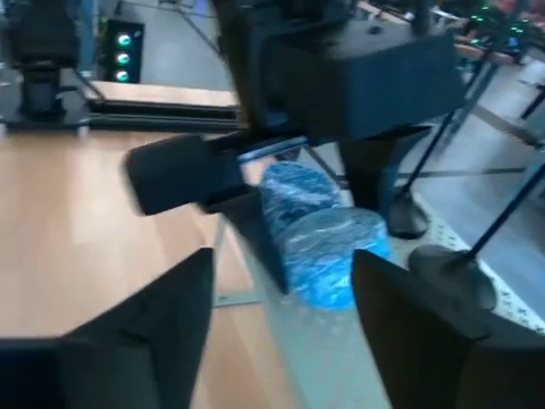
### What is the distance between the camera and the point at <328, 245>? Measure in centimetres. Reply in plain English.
Seen from the camera, the point at <328, 245> lies at a depth of 20.9 cm.

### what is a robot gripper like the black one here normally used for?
grabbing and holding things

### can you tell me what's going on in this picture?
a black robot gripper is by a shiny blue object at the edge of a light wood surface, with black stands and a grey floor around it.

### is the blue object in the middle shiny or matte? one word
shiny

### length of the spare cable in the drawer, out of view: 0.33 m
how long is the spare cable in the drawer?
0.33 m

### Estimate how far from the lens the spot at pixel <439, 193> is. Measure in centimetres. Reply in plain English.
The depth at the spot at pixel <439, 193> is 268.5 cm.

